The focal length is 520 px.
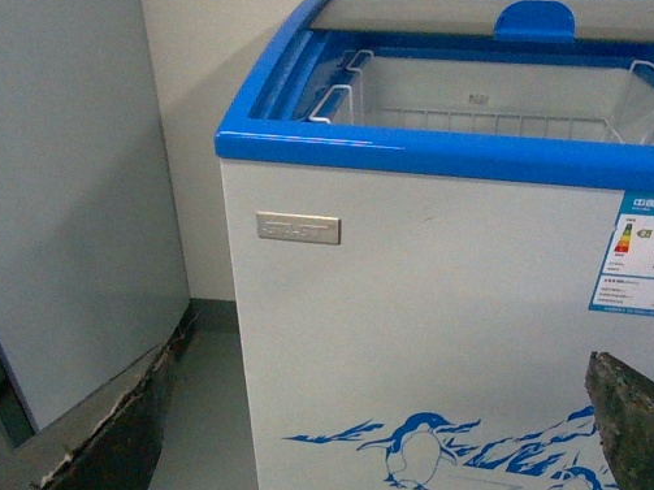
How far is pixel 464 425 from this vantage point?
511 millimetres

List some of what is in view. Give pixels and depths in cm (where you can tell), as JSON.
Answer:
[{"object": "penguin decal", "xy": [412, 450], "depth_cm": 54.2}, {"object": "taller grey-white cabinet", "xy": [37, 173]}]

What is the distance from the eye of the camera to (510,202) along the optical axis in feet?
1.271

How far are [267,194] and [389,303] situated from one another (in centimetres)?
14.2

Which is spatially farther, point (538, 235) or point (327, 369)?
point (327, 369)

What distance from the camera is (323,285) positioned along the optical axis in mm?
459

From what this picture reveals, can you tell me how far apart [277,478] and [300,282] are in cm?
28.8

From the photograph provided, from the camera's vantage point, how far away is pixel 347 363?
1.631 feet

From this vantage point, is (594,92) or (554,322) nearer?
(554,322)

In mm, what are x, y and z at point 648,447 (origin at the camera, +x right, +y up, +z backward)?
(52, -33, -82)

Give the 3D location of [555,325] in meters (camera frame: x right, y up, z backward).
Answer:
(0.194, -0.068, -0.433)

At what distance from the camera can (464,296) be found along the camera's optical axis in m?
0.436

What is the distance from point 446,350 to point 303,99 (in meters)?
0.282

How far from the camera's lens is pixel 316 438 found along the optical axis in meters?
0.561

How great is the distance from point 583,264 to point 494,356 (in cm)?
11.5

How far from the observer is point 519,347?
0.451 m

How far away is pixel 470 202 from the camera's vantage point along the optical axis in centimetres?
39.4
